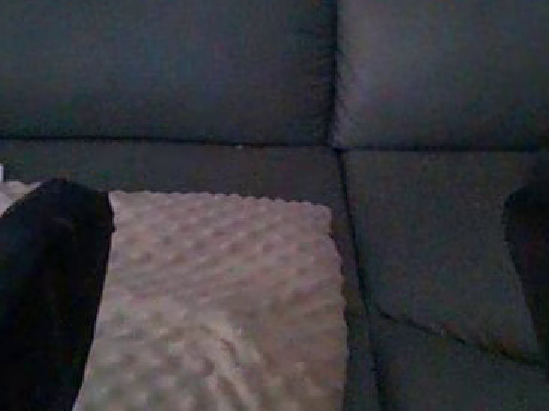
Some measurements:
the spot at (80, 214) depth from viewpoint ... 8 cm.
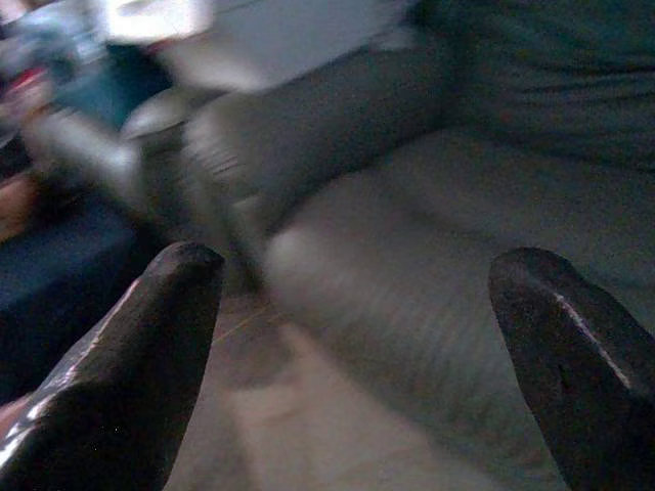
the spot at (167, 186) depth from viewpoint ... 84 cm.
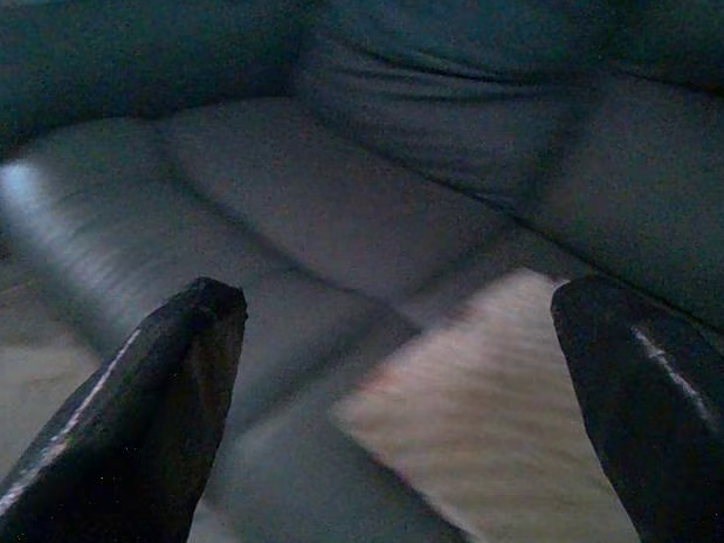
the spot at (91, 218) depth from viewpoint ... 55 cm.
